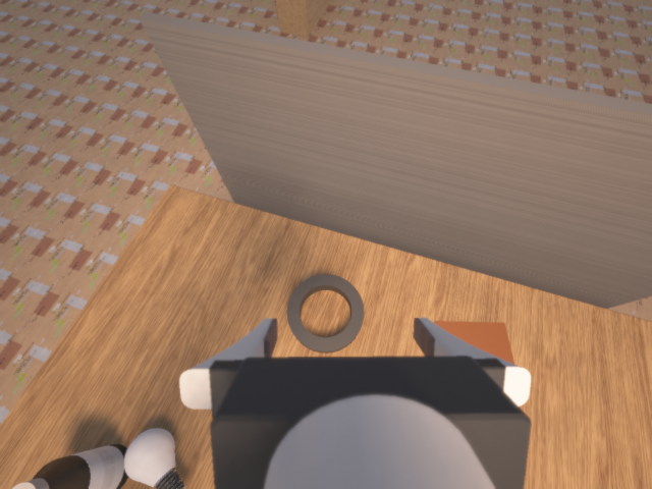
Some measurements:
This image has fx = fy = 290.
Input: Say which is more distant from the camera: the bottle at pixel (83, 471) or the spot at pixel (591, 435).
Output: The spot at pixel (591, 435)
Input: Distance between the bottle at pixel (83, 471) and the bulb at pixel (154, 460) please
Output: 64mm
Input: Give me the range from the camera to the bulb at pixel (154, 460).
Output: 326mm
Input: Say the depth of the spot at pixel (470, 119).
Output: 391mm
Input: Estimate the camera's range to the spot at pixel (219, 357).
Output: 102mm
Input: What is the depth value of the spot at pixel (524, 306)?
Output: 443mm
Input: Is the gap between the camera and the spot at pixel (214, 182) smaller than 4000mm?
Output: Yes
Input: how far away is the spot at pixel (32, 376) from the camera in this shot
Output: 1182mm
